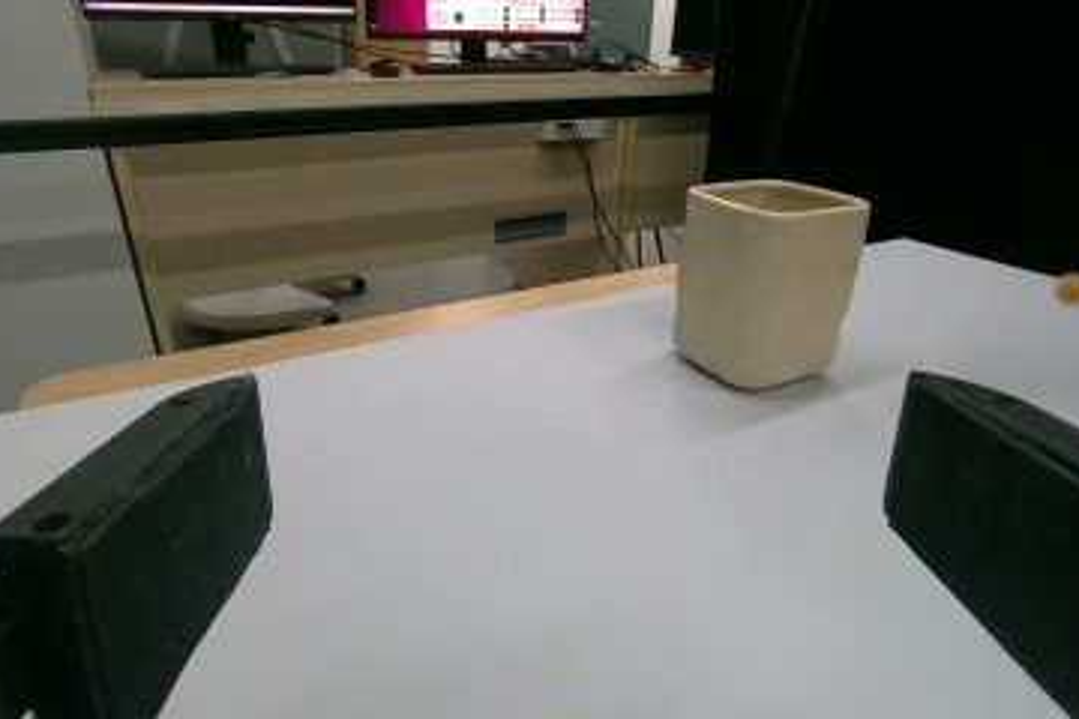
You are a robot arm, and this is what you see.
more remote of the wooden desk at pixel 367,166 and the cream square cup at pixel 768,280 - the wooden desk
